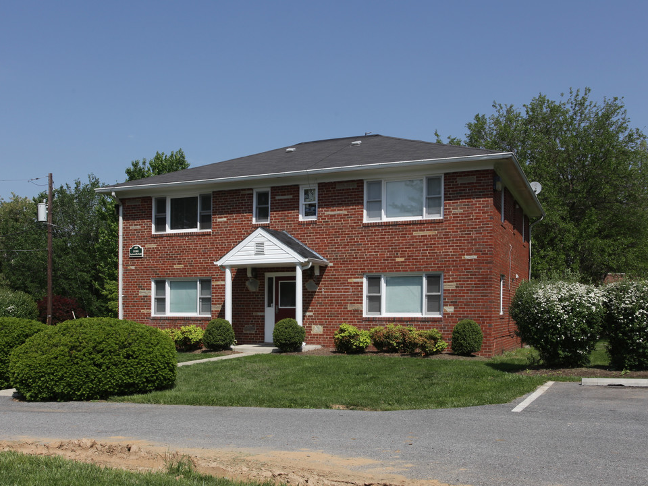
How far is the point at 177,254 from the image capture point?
835 inches

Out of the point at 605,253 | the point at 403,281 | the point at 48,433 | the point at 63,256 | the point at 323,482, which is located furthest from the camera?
the point at 63,256

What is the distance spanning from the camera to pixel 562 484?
5327mm

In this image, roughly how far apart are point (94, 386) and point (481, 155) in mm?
10933

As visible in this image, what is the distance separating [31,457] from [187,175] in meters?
16.2

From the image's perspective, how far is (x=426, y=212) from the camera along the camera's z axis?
18168 millimetres

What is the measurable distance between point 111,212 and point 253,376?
31.8 meters

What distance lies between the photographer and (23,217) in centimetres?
5691

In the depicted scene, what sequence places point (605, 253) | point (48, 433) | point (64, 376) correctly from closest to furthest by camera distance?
1. point (48, 433)
2. point (64, 376)
3. point (605, 253)

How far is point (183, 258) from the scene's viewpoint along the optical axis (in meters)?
21.1

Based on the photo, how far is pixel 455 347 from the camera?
1678 centimetres

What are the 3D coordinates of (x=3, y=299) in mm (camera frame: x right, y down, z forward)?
(-10996, 1931, 22761)

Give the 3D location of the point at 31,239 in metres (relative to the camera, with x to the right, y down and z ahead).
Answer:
(-22.81, -0.29, 51.76)

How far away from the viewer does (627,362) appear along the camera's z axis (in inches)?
496

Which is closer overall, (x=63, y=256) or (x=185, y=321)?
(x=185, y=321)

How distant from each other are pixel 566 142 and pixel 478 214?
16447 mm

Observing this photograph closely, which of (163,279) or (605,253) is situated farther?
(605,253)

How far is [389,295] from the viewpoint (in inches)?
729

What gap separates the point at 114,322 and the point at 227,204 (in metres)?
9.13

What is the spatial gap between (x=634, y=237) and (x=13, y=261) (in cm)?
4445

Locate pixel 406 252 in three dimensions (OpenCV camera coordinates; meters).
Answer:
(2.28, 0.25, 18.26)

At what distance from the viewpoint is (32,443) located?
7.27m

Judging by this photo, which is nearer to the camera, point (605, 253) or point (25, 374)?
point (25, 374)
